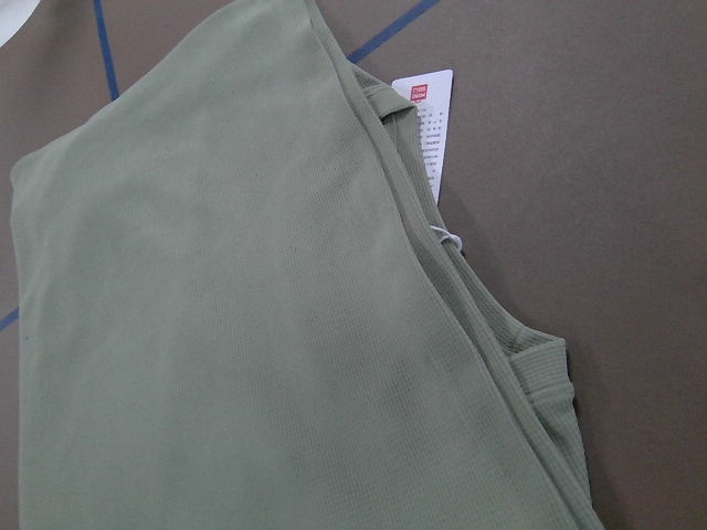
How far does the camera sit from the spot at pixel (212,298)? Reply in plain English.

Roughly 0.331 meters from the viewpoint.

Which is at less depth: the spot at pixel (415,494) or the spot at pixel (113,400)? Reply in plain English.

The spot at pixel (415,494) is closer.

Estimate how far from the lens the spot at pixel (286,348) is. Reply in plain English.

Estimated at 0.293 meters.

In the actual world, the spot at pixel (415,494) is how far from the spot at pixel (212,177)? Reply in plain English.

It's about 0.251 meters.

How far is the spot at pixel (212,298) away from the spot at pixel (113,400)? Reply in plain English.

Estimated: 0.098 meters.

